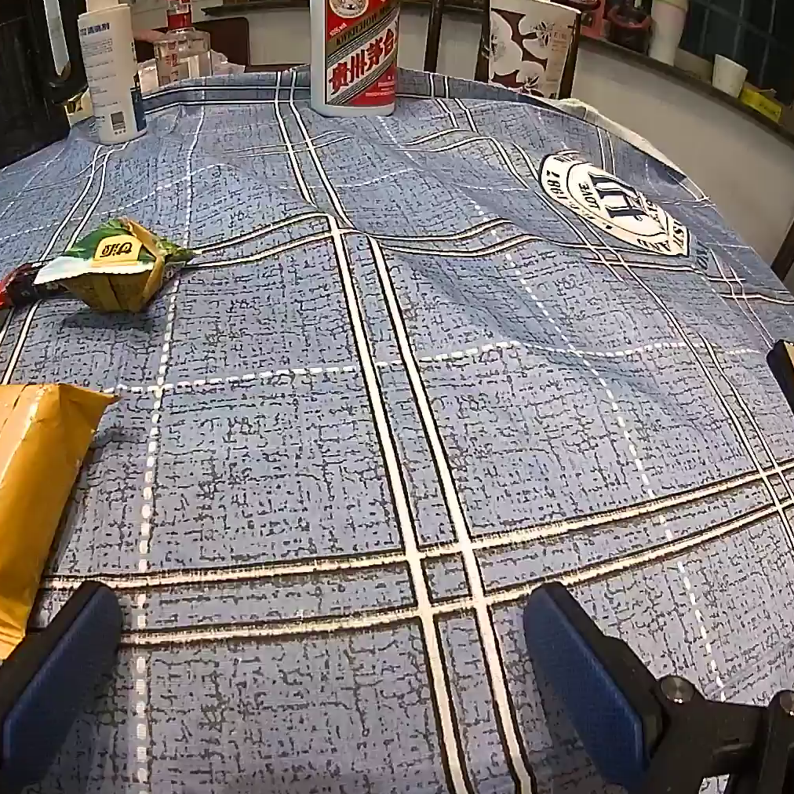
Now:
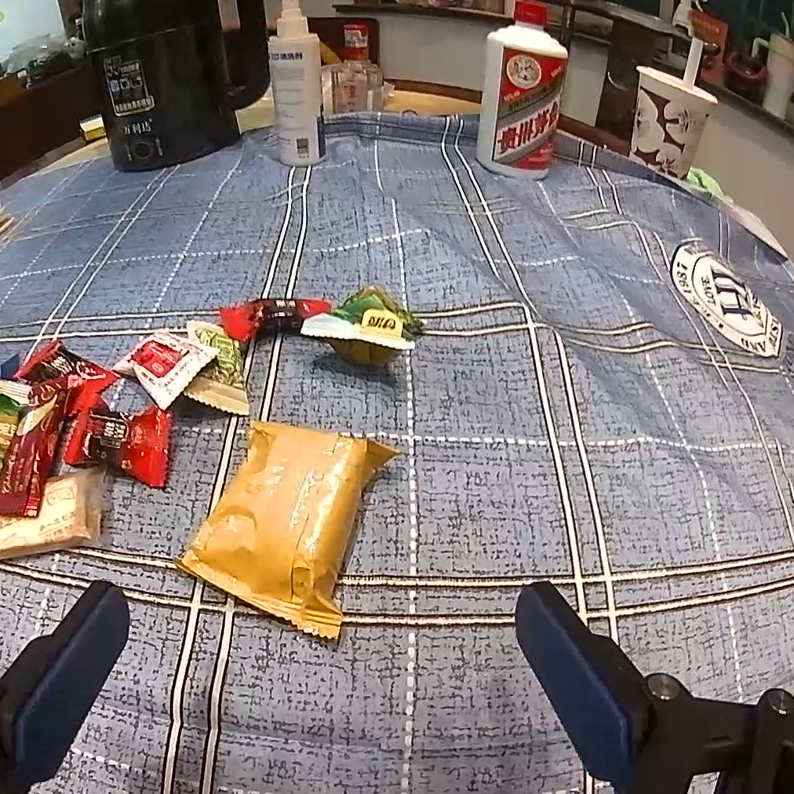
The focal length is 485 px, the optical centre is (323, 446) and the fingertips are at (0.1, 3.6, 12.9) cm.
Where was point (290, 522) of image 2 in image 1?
out of view
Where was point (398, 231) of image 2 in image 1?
[190, 171]
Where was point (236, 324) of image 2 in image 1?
out of view
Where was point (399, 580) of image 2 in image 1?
[123, 581]
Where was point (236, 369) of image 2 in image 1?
out of view
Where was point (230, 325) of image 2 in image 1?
out of view
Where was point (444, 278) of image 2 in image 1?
[233, 206]
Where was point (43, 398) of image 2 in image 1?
out of view
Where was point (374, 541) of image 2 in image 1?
[95, 528]
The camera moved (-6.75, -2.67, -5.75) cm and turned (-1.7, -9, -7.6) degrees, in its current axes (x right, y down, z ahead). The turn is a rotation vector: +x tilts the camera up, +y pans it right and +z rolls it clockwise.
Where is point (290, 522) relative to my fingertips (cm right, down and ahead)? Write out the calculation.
In image 1: out of view, so can't triangulate
Depth: about 17.0 cm
Right of the camera = (x - centre x) * depth / focal length = (290 - 323) * 17.0 / 485 = -1.2 cm
Down from the camera = (y - centre y) * depth / focal length = (522 - 446) * 17.0 / 485 = 2.7 cm
Offset = (right, down, depth) - fingertips = (-1.2, 2.7, 17.0) - (0.1, 3.6, 12.9) = (-1.3, -0.9, 4.1) cm
Would closing now pinch that exact spot? no
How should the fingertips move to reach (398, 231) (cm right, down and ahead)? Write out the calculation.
In image 1: (190, 171)
Lens distortion: too large to triangulate
Depth: about 29.9 cm
Right of the camera: about 5.1 cm
Down from the camera: about -14.4 cm
Offset = (right, down, depth) - fingertips = (5.1, -14.4, 29.9) - (0.1, 3.6, 12.9) = (5.0, -18.0, 17.0) cm
Would closing now pinch that exact spot? no
